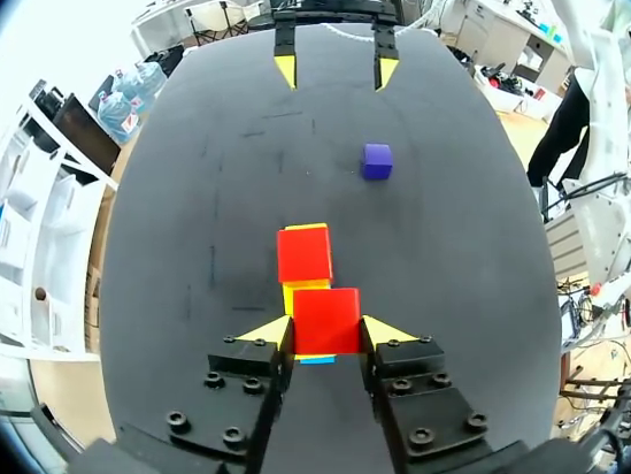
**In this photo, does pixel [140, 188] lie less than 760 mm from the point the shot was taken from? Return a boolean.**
True

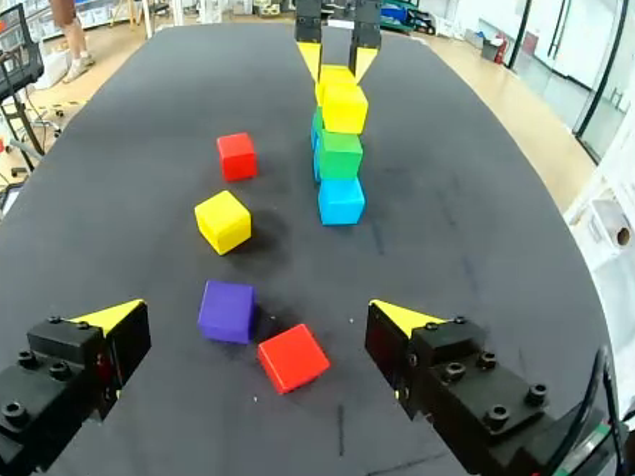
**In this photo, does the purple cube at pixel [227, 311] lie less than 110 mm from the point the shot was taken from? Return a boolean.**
False

